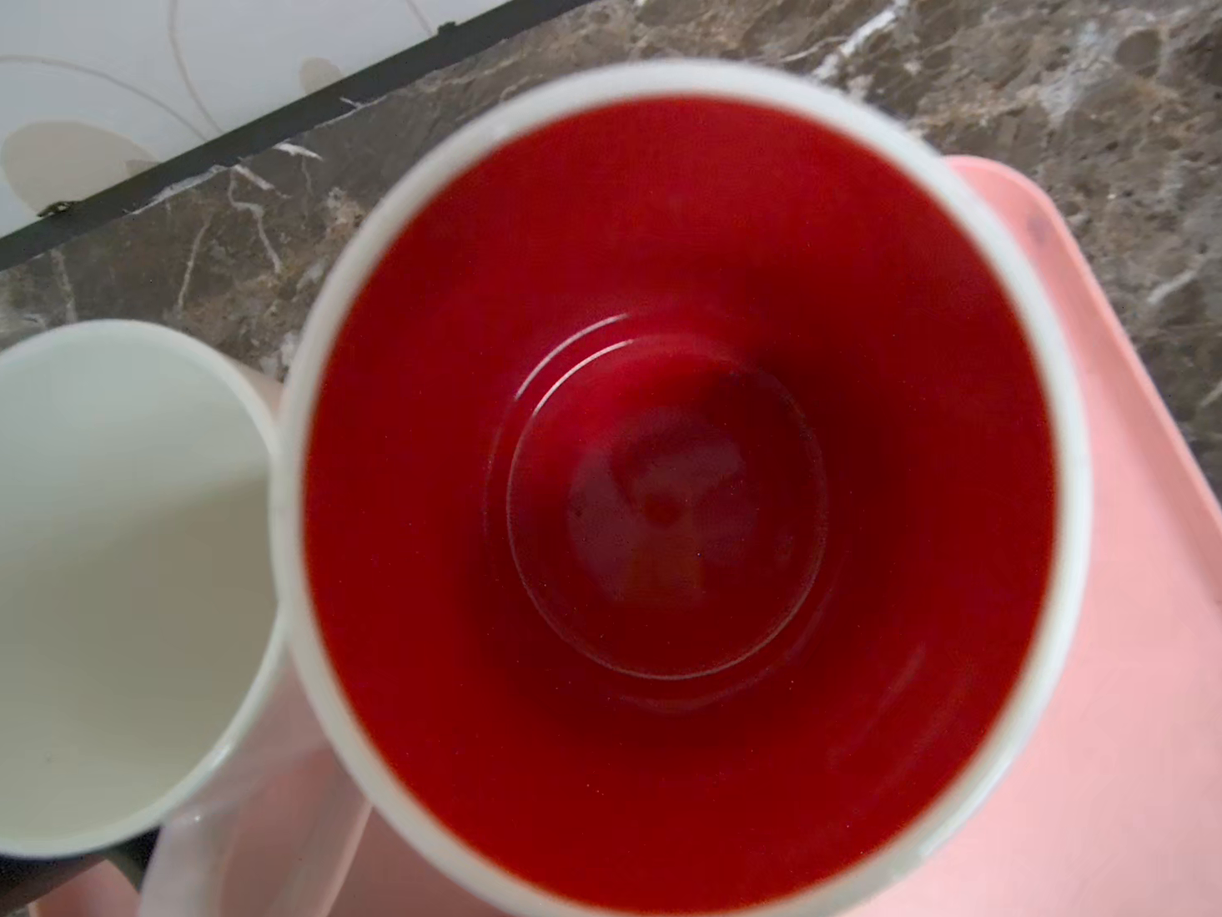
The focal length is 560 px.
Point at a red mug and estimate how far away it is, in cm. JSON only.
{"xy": [679, 485], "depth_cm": 13.3}
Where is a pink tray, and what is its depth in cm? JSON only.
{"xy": [1179, 857], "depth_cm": 16.0}
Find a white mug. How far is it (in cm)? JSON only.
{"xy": [84, 697], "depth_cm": 11.2}
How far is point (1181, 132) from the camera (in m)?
0.19
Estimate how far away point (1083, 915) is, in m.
0.16
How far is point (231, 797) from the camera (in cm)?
9.7
